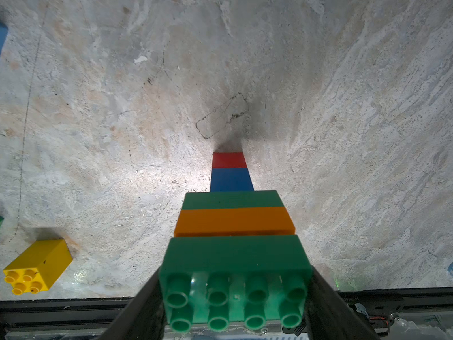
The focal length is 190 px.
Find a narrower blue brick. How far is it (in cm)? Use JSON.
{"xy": [231, 180], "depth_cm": 15.1}
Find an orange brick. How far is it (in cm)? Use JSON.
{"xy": [234, 222], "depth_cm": 10.2}
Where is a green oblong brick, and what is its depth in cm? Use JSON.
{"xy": [237, 256], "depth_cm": 8.2}
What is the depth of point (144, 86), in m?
0.174
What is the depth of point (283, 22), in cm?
16.4
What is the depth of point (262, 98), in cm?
18.6
